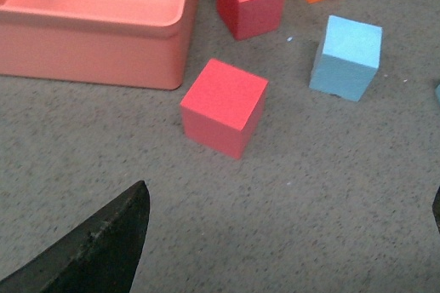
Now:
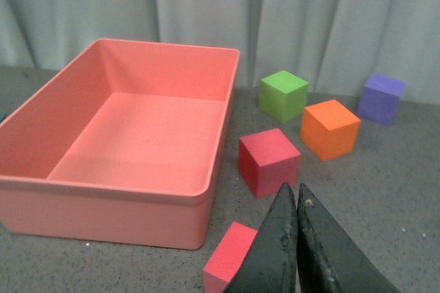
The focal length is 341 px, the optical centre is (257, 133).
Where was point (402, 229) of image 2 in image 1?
[385, 75]
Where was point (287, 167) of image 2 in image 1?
[270, 5]
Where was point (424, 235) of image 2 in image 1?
[405, 81]
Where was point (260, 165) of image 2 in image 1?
[241, 1]
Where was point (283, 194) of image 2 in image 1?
on the gripper
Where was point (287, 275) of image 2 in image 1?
on the gripper
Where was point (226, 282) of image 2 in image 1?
[205, 116]
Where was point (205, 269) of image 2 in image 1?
[182, 104]
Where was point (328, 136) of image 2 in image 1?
out of view
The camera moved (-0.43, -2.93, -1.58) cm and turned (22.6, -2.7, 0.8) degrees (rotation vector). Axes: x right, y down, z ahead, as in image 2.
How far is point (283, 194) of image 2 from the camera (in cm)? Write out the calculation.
Same point in image 1: it moves with the camera, so can't triangulate
Depth by eye ≈ 9.2 cm
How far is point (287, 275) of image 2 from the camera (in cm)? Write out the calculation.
Same point in image 1: it moves with the camera, so can't triangulate
Depth by eye ≈ 6.5 cm
